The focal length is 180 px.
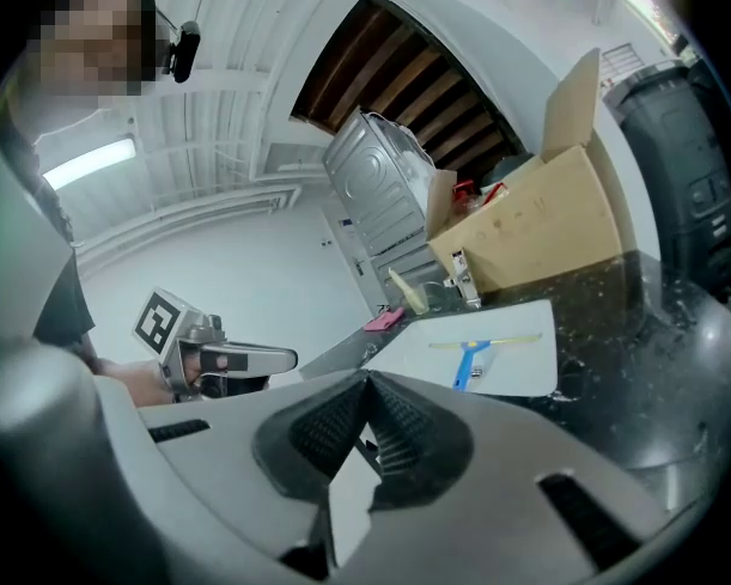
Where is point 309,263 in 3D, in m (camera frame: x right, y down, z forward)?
(-0.808, -0.409, 2.498)

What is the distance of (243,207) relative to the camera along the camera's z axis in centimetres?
195.4

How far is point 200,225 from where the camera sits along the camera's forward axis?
1.720 metres

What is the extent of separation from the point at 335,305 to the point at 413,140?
216.8cm

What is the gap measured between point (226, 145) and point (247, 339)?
2119mm

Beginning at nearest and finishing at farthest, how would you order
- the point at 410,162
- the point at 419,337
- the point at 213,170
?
the point at 419,337
the point at 410,162
the point at 213,170

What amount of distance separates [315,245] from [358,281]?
0.886 metres

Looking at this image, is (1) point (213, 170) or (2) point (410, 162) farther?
(1) point (213, 170)

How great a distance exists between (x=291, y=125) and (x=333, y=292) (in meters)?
2.105

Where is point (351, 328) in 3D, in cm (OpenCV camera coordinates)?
(-21.4, 53.8, 266.3)

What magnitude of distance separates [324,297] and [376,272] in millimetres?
1490

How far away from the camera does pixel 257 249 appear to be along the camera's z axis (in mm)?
2116

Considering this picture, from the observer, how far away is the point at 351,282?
2.836m

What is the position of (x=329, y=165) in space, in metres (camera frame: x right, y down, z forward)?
(-0.250, -0.878, 1.074)

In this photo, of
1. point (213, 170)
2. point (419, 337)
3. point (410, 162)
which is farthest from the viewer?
point (213, 170)

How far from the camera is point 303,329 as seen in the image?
225.2 cm

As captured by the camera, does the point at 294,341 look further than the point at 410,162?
Yes

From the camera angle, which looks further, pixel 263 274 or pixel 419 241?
pixel 263 274

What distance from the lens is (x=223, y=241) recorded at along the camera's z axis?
1.874m

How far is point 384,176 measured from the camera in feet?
2.829

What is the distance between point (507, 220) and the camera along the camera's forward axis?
37.5 cm

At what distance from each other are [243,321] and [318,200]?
2.242 meters

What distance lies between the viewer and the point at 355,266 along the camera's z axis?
2.958m
